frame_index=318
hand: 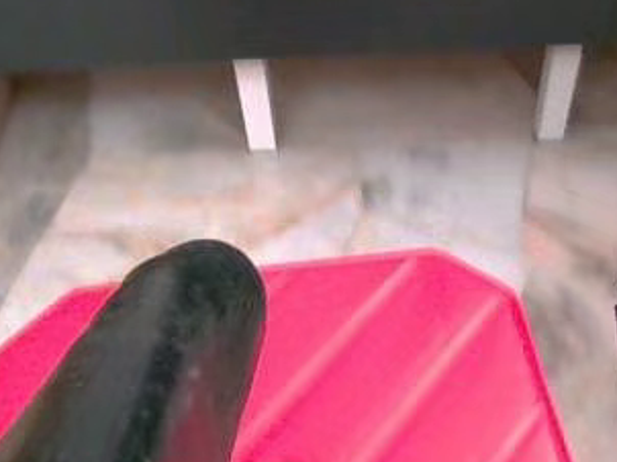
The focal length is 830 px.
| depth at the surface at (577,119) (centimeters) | 126.6 |
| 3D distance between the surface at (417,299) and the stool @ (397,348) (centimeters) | 3.2 |
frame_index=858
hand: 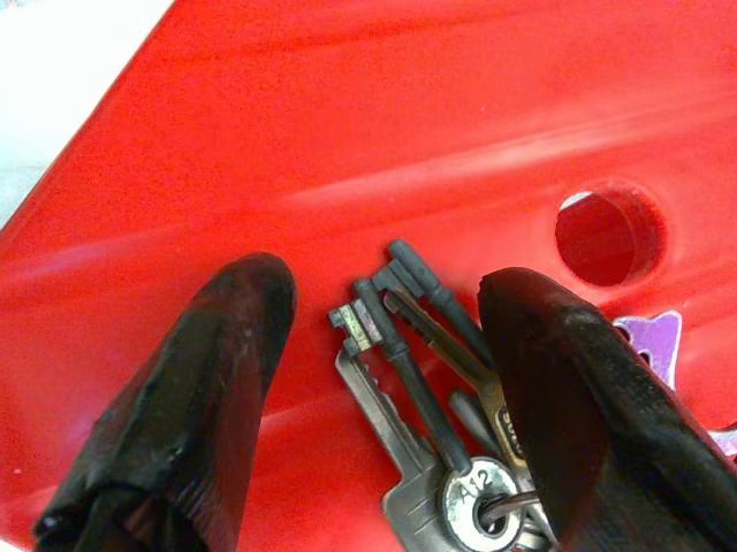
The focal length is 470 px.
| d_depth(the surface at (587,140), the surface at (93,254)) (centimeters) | 2.5 |
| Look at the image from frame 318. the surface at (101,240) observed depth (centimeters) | 113.5 |
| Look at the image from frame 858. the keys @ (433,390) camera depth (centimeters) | 10.9 |
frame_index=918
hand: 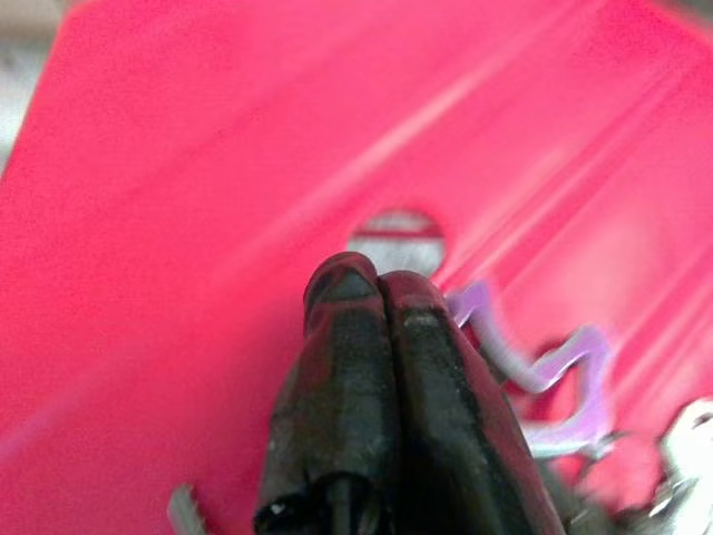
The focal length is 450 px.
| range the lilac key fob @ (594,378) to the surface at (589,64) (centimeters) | 11.3 |
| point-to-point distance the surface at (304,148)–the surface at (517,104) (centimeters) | 7.4 |
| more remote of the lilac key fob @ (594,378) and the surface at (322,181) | surface at (322,181) |
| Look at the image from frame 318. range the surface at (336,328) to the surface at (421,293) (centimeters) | 5.1 |
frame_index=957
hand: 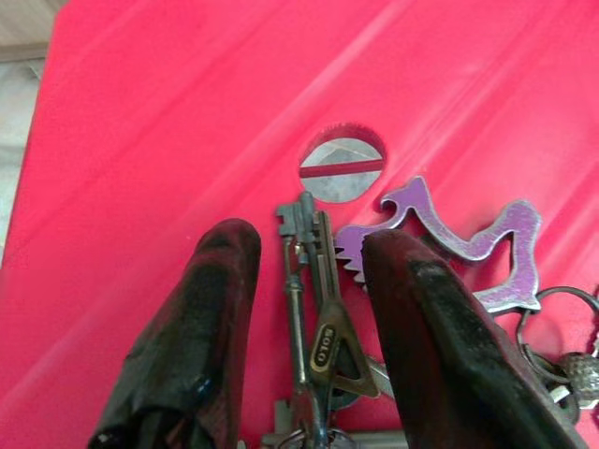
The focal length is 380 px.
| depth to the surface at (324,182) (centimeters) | 13.3 |
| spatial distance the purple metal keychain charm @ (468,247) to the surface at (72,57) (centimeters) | 17.6 |
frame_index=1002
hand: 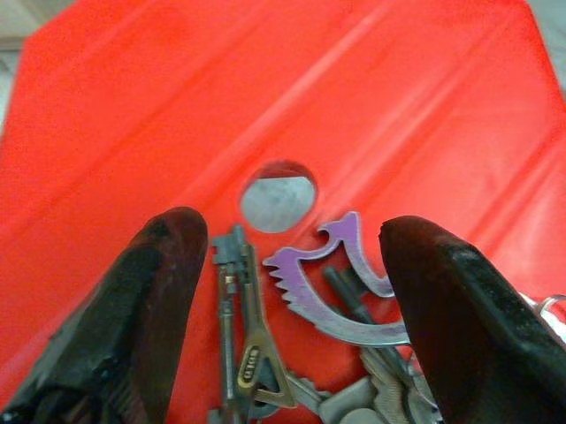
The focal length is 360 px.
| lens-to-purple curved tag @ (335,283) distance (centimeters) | 12.6 |
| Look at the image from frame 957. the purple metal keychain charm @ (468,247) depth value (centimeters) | 11.0 |
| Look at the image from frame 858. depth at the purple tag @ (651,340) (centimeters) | 12.0 |
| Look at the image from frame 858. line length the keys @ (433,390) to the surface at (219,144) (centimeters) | 7.9 |
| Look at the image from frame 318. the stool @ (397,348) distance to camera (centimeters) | 41.8 |
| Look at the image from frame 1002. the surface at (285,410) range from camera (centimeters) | 11.1 |
